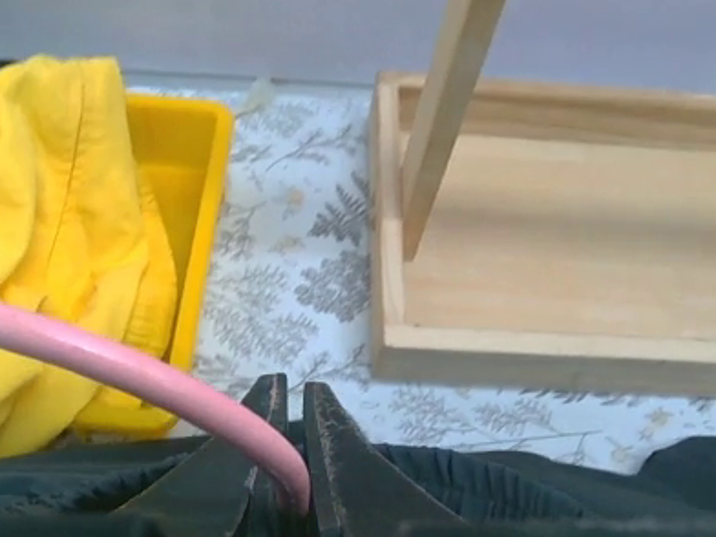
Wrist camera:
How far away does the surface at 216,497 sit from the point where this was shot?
about 8.3 centimetres

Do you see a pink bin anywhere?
nope

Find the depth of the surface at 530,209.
about 56.3 centimetres

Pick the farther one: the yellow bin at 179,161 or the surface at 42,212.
the yellow bin at 179,161

